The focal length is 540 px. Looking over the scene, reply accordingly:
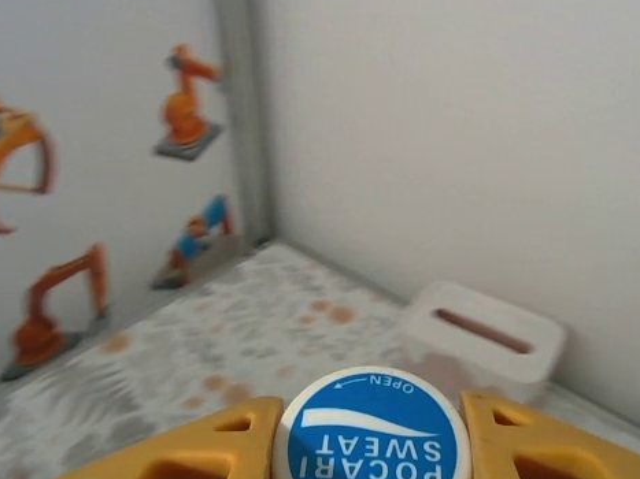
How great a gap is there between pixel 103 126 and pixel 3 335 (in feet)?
1.066

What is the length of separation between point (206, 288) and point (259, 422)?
2.779 ft

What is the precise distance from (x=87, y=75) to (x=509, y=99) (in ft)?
1.788

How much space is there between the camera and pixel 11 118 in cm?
69.3

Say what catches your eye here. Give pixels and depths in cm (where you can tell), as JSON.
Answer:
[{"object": "back wall", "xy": [517, 106], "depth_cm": 60.5}, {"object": "clear plastic bottle", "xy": [370, 459]}]

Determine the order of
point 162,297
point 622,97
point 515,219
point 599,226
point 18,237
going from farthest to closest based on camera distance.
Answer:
point 162,297
point 18,237
point 515,219
point 599,226
point 622,97

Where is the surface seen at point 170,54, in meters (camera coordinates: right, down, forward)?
(-0.218, -0.273, 0.806)

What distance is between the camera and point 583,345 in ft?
2.229

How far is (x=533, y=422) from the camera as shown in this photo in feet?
0.259

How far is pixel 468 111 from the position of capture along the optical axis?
65.6cm

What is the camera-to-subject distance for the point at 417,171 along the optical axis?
0.757 m

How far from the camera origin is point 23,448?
67.4 cm

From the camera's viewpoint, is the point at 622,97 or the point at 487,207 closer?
the point at 622,97

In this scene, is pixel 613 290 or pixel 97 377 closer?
pixel 613 290

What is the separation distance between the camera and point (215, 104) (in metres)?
0.896

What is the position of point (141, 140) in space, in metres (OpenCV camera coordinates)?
(-0.264, -0.149, 0.828)

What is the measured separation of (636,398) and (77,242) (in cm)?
79.7

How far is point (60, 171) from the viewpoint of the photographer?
0.761 m
